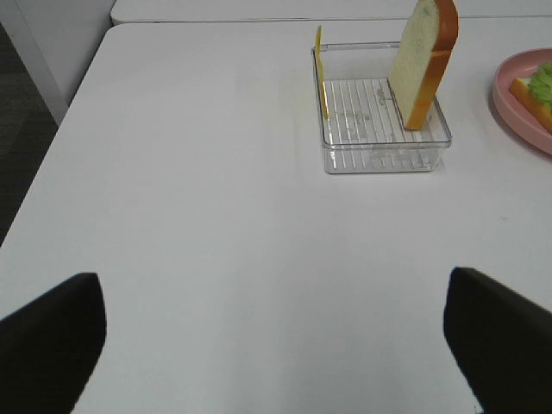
- Would you say the slice at (429, 34) is less than 20 centimeters from the gripper's fingertips? True or false?
- false
